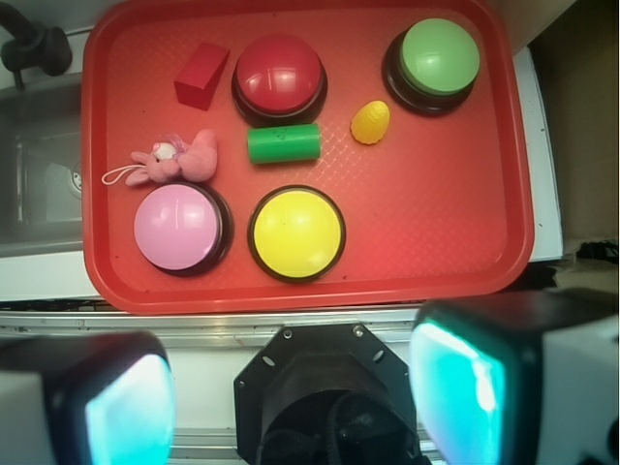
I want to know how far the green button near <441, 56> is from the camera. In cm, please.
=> 26.7cm.
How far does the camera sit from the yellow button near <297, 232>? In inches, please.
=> 10.1in.
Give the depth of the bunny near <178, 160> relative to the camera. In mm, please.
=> 258mm.
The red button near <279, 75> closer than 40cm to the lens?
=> Yes.
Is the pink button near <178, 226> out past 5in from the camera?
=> Yes.
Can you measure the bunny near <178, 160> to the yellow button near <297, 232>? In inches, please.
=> 4.5in.
